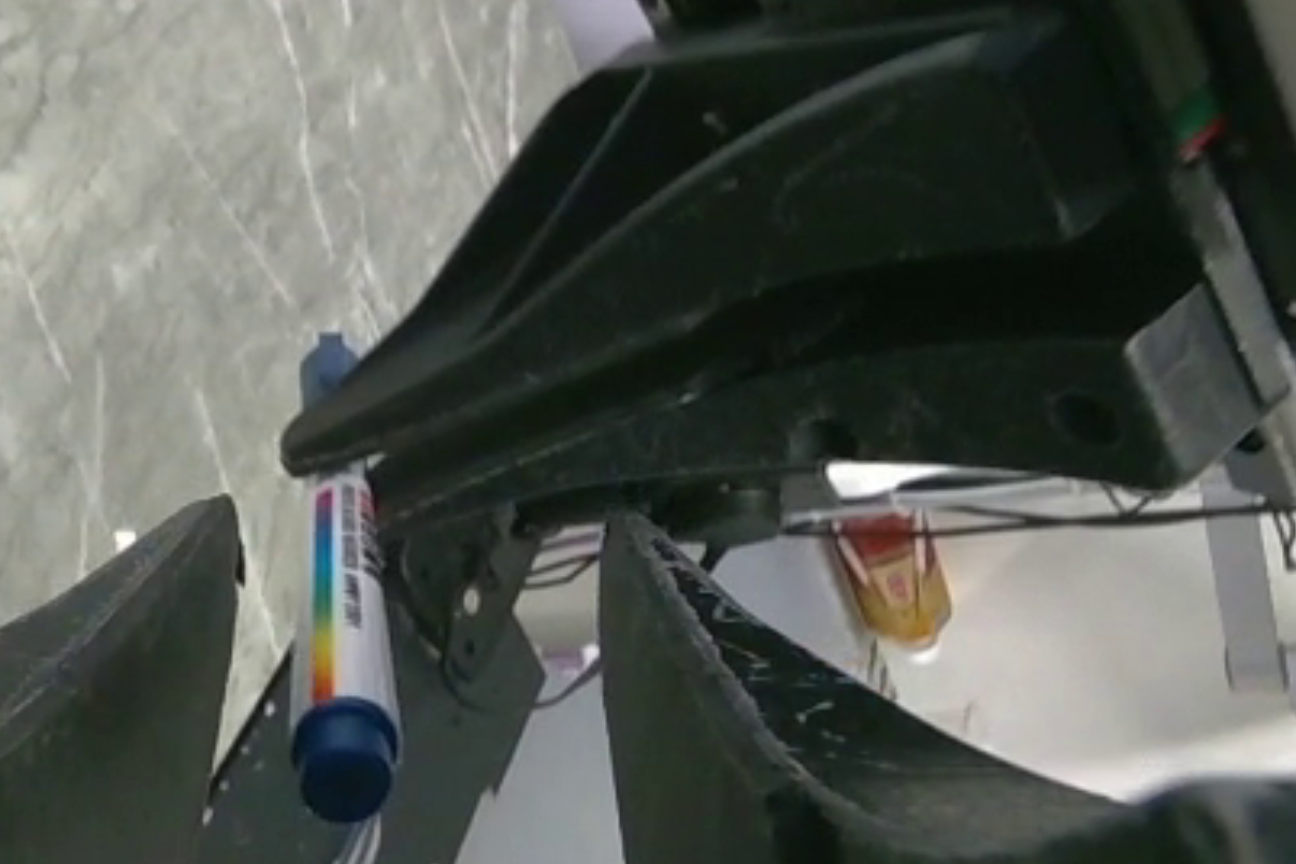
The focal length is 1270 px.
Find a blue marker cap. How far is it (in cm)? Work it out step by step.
Pixel: (346, 746)
Opposite edges: (346, 701), (346, 823)
Span in the image = 823 - 701 = 122 px
True span ≈ 1.1 cm
Depth = focal length × true span / span in the image = 1270 × 1.1 / 122 = 11.5 cm
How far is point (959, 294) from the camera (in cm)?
14.2
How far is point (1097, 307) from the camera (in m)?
0.128
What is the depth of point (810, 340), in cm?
15.3
